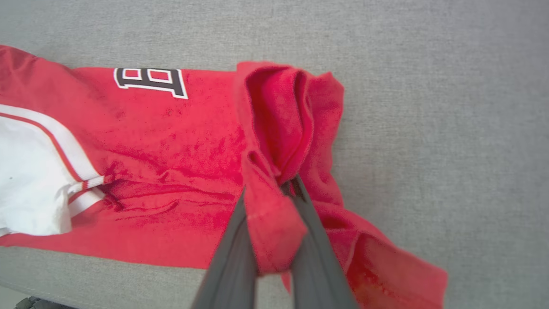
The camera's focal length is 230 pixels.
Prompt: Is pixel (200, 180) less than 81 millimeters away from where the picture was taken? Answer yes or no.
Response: No

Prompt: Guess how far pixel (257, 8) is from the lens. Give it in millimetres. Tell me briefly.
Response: About 198 millimeters from the camera.

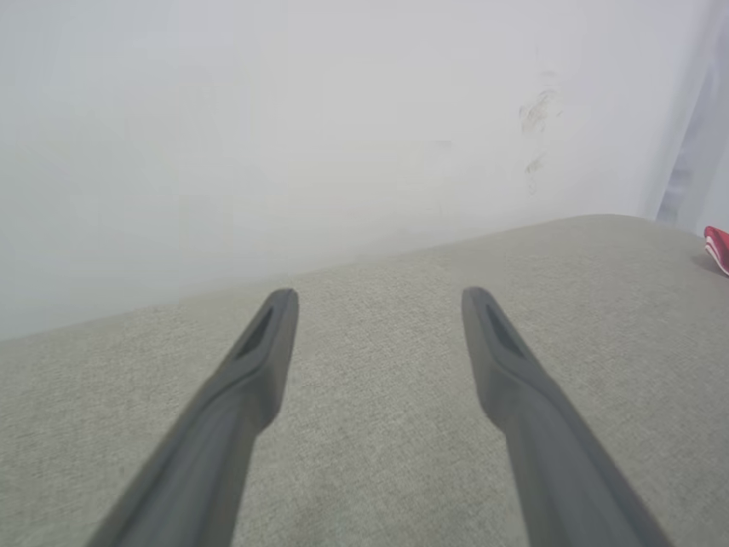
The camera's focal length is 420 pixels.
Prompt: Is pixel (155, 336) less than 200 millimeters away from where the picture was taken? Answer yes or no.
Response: No

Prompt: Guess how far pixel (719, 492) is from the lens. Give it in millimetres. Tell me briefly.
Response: About 177 millimeters from the camera.

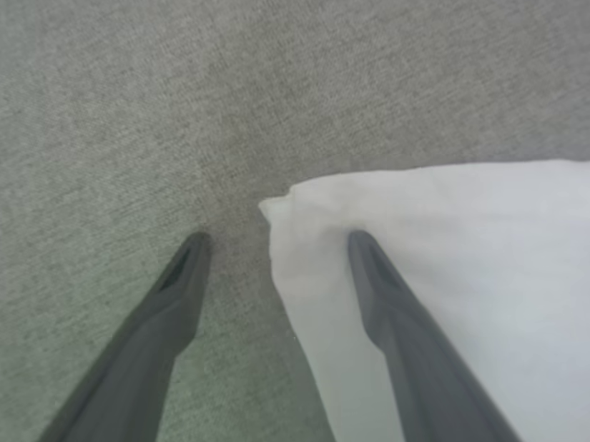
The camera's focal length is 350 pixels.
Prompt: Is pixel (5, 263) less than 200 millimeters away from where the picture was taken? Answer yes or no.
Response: Yes

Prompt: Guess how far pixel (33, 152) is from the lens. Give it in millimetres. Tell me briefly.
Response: About 104 millimeters from the camera.

